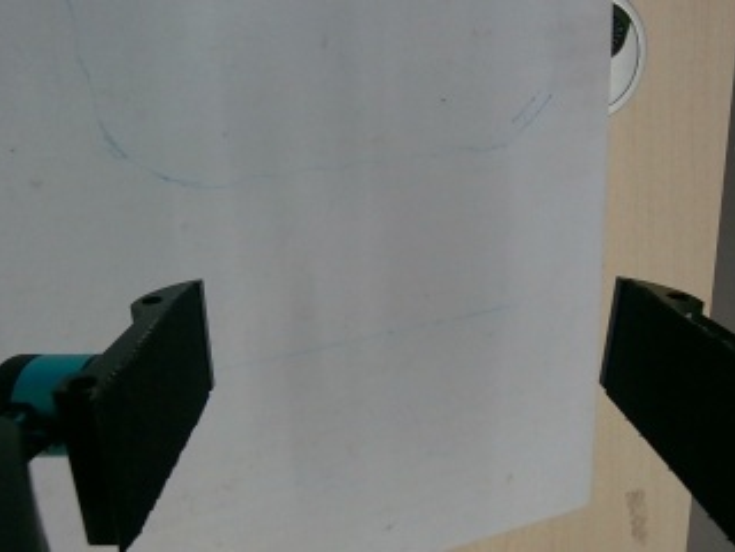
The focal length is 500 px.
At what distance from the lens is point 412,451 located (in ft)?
0.776

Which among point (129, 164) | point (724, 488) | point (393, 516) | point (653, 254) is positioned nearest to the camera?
point (724, 488)

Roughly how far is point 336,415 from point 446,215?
0.326ft

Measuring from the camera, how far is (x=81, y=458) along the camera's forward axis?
0.063 meters

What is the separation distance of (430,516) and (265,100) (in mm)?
207

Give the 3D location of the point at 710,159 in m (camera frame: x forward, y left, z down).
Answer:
(0.278, -0.188, -0.064)

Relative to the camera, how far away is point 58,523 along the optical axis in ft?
0.641

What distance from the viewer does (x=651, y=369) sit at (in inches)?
3.67

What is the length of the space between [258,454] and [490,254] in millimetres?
134

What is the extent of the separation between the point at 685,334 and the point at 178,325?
87 millimetres

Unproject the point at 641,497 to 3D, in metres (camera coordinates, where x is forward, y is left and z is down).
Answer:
(0.318, -0.173, 0.140)

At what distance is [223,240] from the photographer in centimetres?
18.9

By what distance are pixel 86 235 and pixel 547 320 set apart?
0.201 metres

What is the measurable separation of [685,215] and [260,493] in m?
0.267

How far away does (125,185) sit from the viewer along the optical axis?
0.572ft

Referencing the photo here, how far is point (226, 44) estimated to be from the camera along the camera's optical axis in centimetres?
17.3

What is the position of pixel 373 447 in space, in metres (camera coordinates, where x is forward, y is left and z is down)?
(0.229, -0.002, 0.079)

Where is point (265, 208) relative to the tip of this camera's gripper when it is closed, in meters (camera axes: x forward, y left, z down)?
(0.078, 0.045, -0.032)

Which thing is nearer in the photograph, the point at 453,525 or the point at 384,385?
the point at 384,385

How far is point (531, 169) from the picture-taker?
219 mm

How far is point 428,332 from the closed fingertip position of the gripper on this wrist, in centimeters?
11.5

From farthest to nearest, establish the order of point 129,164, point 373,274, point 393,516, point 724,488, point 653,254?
1. point 653,254
2. point 393,516
3. point 373,274
4. point 129,164
5. point 724,488

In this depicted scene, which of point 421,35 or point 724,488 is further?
point 421,35

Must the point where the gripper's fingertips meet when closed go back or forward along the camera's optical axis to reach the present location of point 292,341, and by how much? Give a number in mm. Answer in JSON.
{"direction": "forward", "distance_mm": 94}

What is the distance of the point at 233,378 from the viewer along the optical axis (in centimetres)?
20.3

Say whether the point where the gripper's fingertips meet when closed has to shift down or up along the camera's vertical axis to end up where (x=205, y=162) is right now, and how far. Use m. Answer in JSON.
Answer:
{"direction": "up", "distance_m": 0.048}

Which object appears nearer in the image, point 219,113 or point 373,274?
point 219,113
